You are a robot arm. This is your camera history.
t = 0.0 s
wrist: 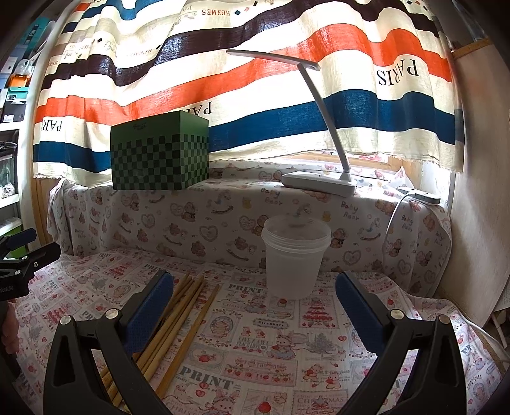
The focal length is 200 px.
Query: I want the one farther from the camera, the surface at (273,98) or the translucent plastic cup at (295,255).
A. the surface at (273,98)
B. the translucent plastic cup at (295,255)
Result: A
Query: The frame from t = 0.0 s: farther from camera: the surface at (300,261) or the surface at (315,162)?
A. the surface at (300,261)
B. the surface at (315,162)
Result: B
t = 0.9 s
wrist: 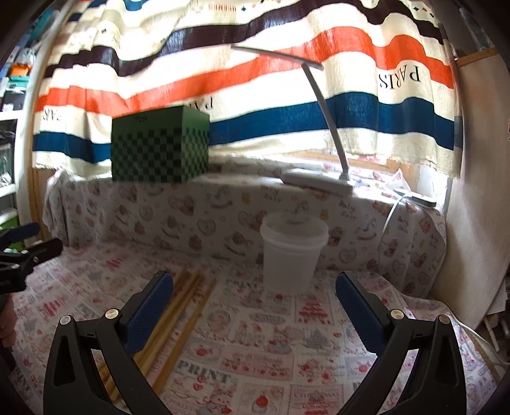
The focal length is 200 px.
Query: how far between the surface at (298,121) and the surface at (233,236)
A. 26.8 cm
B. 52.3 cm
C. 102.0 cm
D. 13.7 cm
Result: A
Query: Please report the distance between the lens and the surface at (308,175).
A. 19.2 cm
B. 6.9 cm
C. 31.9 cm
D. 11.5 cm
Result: C
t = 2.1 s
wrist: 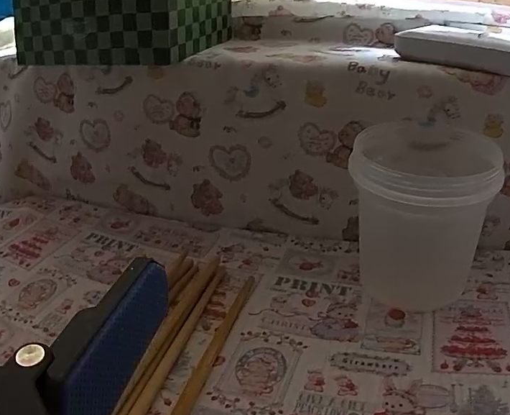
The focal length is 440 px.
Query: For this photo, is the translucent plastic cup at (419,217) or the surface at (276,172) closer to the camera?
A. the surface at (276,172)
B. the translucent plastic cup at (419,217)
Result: B
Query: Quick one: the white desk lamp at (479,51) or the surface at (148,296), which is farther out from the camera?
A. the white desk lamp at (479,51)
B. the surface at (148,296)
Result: A
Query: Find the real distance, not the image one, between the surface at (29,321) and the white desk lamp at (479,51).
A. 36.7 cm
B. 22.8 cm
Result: A
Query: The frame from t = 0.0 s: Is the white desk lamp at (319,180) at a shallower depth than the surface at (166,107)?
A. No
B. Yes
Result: B
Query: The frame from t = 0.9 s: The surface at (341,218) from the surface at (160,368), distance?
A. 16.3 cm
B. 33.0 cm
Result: B
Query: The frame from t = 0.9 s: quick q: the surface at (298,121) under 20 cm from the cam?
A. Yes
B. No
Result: B
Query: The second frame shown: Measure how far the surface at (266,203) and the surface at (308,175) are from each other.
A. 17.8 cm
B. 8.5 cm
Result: B
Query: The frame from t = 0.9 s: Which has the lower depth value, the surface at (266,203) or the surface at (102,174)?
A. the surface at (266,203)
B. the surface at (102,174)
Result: A
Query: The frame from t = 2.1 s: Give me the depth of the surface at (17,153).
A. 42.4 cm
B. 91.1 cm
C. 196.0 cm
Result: A
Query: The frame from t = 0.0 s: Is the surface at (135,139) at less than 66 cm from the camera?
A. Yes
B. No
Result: A
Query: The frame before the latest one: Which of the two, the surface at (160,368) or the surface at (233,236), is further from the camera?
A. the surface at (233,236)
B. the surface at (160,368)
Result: A
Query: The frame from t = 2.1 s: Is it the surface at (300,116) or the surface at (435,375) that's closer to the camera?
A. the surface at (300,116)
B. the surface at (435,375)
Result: B
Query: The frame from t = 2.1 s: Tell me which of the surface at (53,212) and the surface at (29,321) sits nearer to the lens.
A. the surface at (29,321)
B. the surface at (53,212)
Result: A
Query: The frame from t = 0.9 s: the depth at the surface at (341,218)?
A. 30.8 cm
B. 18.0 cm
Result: A
